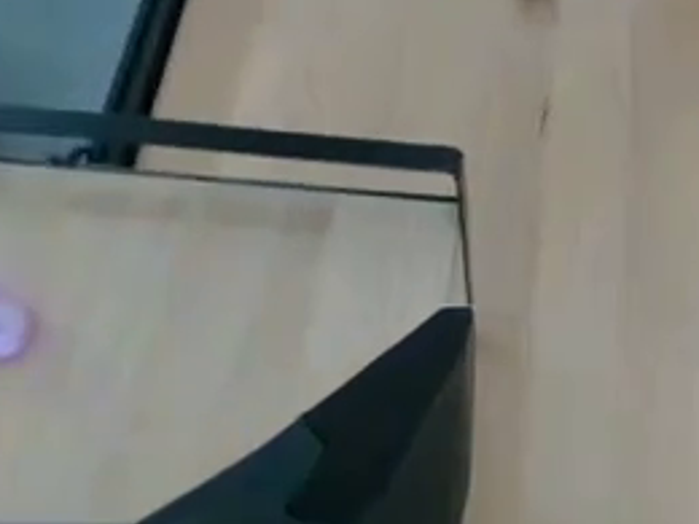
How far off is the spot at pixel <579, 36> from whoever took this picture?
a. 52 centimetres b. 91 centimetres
a.
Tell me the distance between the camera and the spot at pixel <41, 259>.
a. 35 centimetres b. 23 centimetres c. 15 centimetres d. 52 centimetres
a.
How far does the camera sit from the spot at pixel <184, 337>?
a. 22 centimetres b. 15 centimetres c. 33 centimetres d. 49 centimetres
c.
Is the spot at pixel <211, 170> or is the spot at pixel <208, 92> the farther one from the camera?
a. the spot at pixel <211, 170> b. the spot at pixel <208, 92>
b.
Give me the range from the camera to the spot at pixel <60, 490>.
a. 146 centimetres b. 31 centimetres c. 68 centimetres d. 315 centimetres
b.
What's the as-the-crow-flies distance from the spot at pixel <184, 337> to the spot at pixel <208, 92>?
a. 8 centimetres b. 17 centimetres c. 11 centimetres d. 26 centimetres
d.
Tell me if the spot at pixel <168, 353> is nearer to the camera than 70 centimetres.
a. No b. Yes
b.
